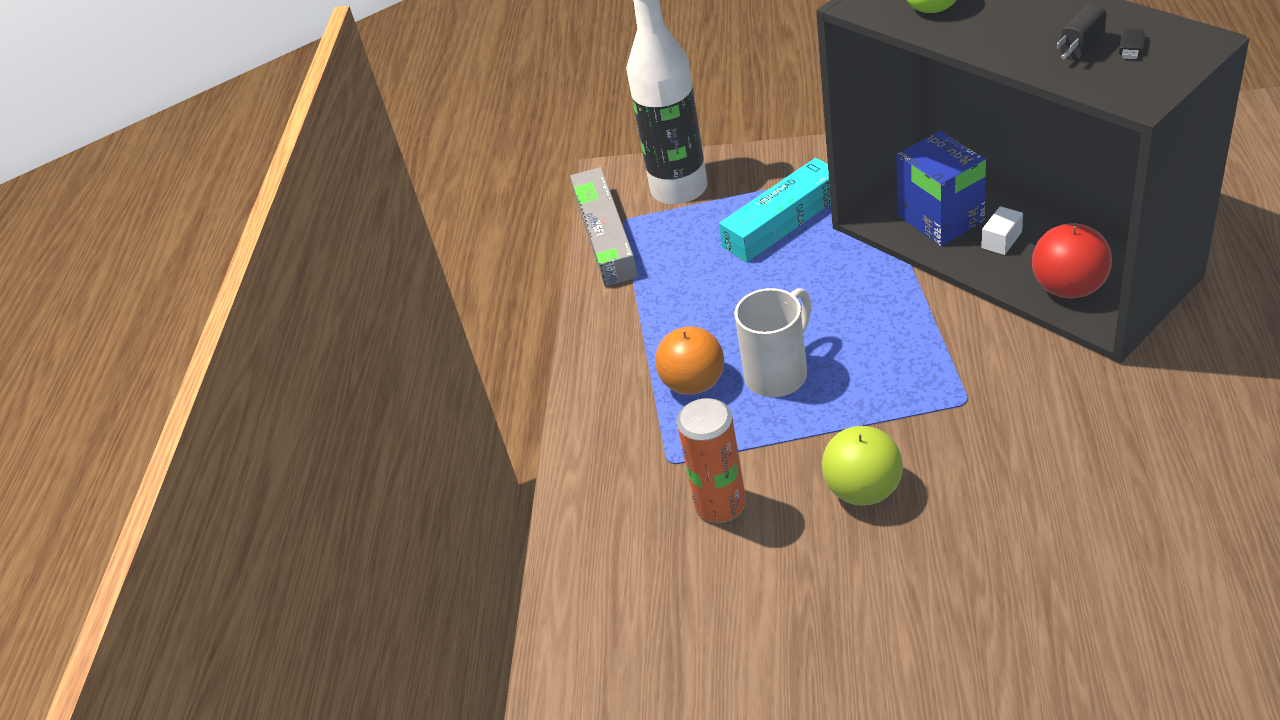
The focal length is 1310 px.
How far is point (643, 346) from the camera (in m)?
1.51
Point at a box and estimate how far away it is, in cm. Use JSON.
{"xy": [777, 211], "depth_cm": 158.1}
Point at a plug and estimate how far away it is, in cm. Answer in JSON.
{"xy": [1131, 43], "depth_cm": 124.7}
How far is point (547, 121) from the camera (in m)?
3.13
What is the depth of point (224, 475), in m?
1.22
